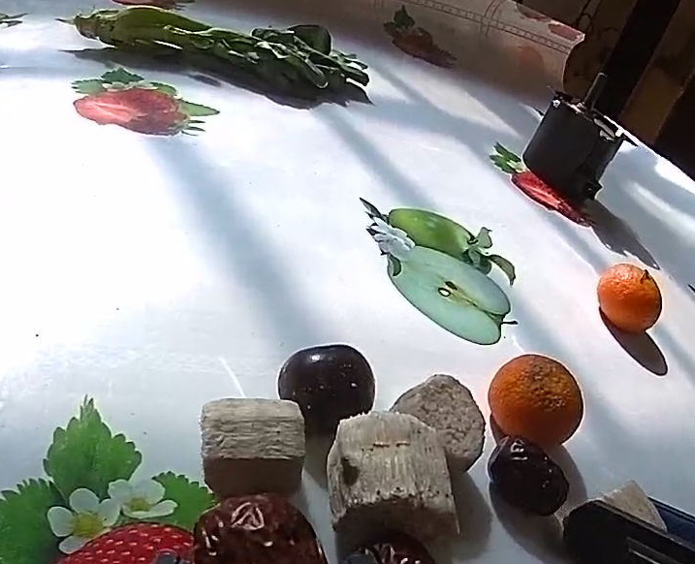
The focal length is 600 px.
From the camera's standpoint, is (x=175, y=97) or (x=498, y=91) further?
(x=498, y=91)

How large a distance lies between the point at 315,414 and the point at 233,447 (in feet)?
0.105

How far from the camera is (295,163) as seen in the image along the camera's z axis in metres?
0.288

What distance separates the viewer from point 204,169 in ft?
0.837

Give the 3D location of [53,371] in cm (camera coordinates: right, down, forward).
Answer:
(-8.0, 2.2, 14.8)

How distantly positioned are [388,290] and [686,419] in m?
0.160

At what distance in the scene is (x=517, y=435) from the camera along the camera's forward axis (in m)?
0.171

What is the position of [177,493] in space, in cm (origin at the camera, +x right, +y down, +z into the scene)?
(-4.1, 5.1, 13.4)

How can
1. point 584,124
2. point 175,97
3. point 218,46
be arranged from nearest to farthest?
point 175,97 → point 218,46 → point 584,124

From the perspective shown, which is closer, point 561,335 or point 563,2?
point 561,335

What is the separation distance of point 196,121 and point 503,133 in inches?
10.55

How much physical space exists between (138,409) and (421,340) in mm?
105

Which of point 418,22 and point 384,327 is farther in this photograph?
point 418,22

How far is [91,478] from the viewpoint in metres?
0.128

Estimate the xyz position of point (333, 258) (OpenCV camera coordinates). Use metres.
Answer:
(-0.005, -0.009, 0.233)

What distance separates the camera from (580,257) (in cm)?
33.2

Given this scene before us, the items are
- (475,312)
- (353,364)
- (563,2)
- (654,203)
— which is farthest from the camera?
(563,2)

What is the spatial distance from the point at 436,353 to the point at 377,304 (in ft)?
0.092

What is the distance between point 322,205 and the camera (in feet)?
0.861

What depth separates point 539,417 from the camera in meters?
0.178

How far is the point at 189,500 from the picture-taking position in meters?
0.134

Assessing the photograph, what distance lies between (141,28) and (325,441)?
302 millimetres

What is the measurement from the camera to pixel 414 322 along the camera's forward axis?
221mm
